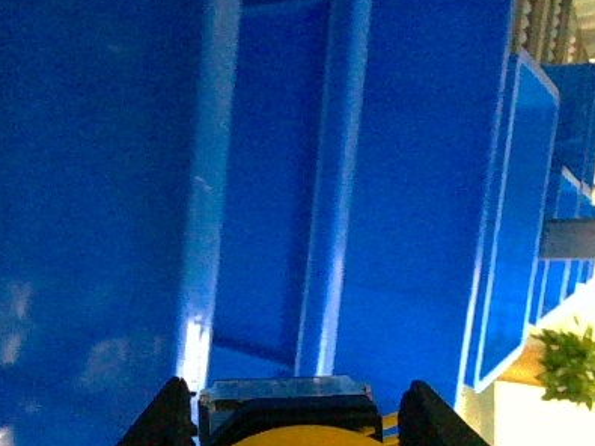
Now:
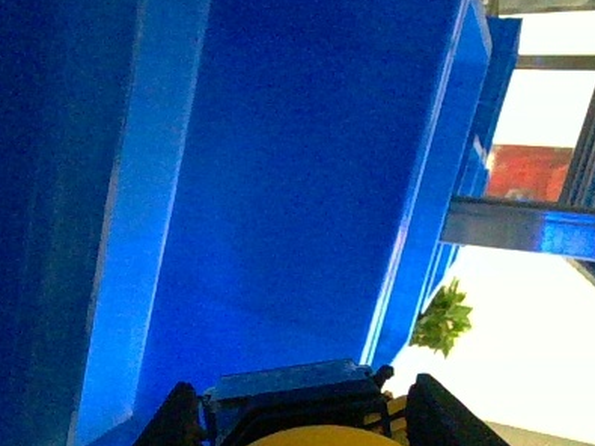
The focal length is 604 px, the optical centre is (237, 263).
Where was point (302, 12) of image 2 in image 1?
[398, 90]
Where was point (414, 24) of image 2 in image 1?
[472, 86]
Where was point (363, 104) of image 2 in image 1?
[445, 139]
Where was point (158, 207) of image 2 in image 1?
hidden
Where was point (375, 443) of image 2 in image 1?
on the gripper
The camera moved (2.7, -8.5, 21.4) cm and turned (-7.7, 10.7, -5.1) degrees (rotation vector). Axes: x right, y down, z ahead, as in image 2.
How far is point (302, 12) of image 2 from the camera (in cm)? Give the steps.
In image 1: (398, 90)
Lens distortion: small
Without the rotation = (398, 90) rotated by (7.7, -10.7, 5.1) degrees = (305, 16)
Parallax in y = 16 - 12 = 4 px, too small to triangulate
Depth by eye ~ 36.0 cm
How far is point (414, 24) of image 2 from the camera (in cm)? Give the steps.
In image 1: (472, 86)
Lens distortion: small
Without the rotation = (472, 86) rotated by (7.7, -10.7, 5.1) degrees = (375, 23)
Parallax in x = 375 - 414 = -39 px
Pixels from centre = 375 - 237 = 138 px
Depth = (focal length * move right - pixels from centre * move ahead) / parallax = (604 * 2.7 - 138 * 21.4) / (-39) = (1630.8 - 2953.2) / (-39) = -1322.4 / (-39) = 33.9 cm
